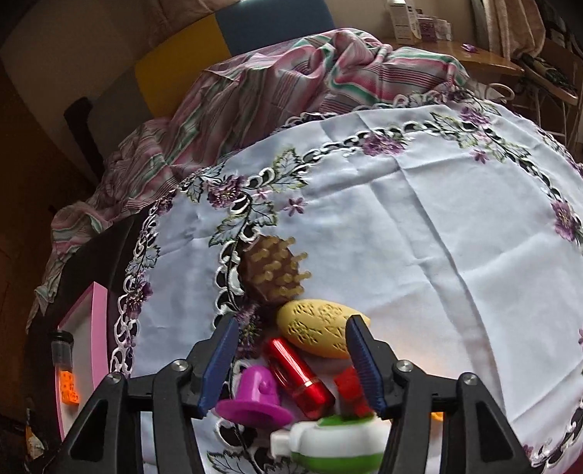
**Question:** Could you estimate how far the point at (392, 300) is from the camera?
A: 12.1cm
B: 18.0cm
**Answer:** B: 18.0cm

**Question:** So how far away from us is the point at (166, 186) in this picture?
A: 12.0cm
B: 19.8cm
C: 54.6cm
D: 32.9cm
**Answer:** C: 54.6cm

**Question:** I'd like the distance from the camera to the point at (276, 132).
A: 40.4cm
B: 72.4cm
**Answer:** A: 40.4cm

